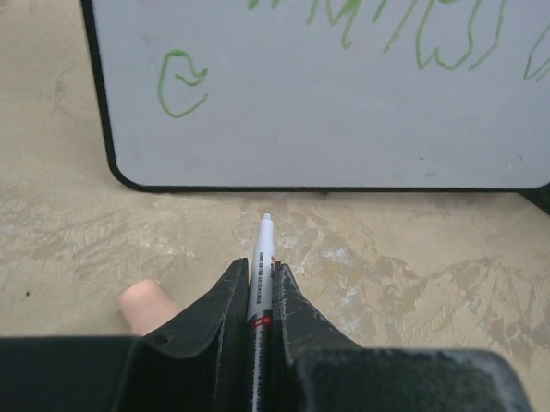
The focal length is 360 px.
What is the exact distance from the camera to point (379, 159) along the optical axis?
289mm

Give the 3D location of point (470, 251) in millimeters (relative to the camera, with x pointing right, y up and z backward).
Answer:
(193, -45, -351)

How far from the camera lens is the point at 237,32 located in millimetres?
196

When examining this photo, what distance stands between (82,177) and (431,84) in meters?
0.253

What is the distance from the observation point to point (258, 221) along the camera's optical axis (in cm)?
28.8

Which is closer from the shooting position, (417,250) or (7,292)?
(7,292)

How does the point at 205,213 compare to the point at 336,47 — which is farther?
the point at 205,213

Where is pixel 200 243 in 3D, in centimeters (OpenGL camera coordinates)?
(-5.4, -2.7, -26.1)

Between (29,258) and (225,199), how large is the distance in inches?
5.32

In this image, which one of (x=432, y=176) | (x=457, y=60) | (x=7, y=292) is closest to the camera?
(x=7, y=292)

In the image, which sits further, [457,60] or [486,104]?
[486,104]

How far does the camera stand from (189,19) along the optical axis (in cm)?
18.7

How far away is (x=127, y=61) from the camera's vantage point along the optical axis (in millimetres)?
196

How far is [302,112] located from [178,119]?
3.17 inches

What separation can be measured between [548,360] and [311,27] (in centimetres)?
34.5

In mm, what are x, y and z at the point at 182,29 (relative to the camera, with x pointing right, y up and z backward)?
(-48, 92, -190)

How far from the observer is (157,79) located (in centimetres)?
20.7

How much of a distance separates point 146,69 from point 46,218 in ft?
0.390

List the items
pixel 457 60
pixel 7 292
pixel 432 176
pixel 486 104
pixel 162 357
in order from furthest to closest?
pixel 432 176
pixel 486 104
pixel 457 60
pixel 7 292
pixel 162 357

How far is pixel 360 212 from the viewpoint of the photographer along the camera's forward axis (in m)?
0.329

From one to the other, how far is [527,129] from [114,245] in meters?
0.338

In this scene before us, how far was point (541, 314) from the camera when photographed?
13.35 inches

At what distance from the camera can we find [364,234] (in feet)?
1.042
